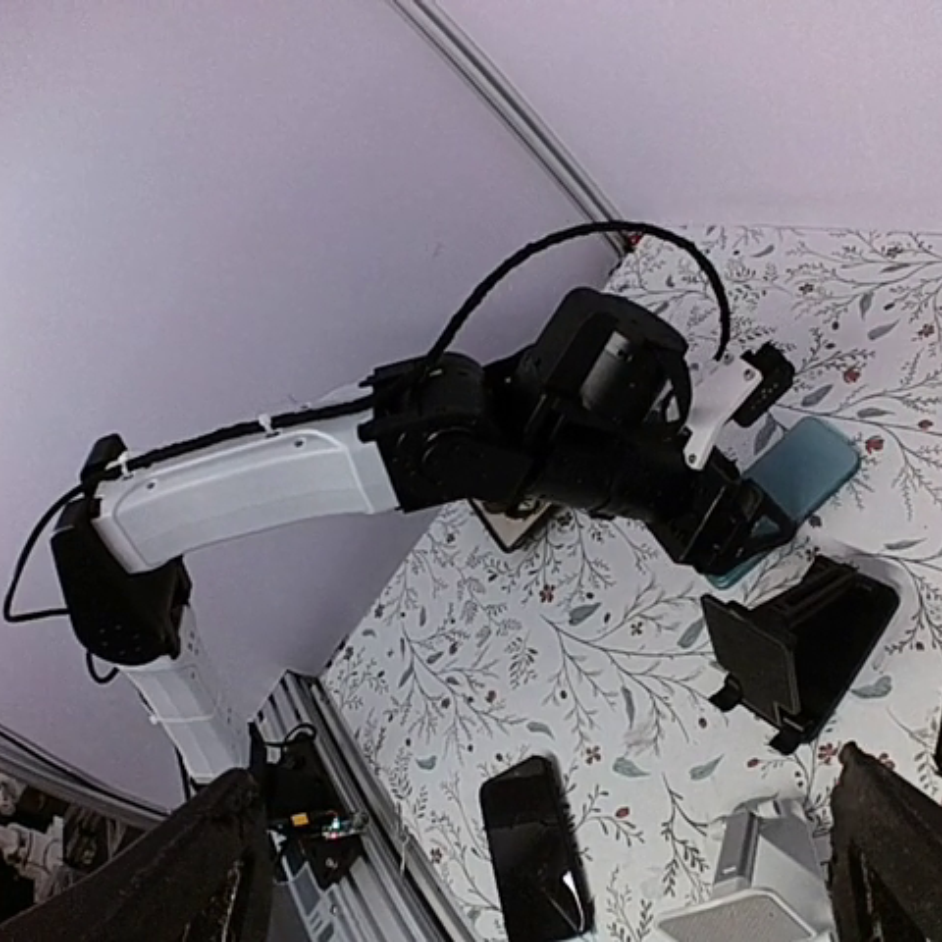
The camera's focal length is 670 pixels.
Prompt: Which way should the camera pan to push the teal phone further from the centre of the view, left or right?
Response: left

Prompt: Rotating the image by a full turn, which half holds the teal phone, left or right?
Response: right

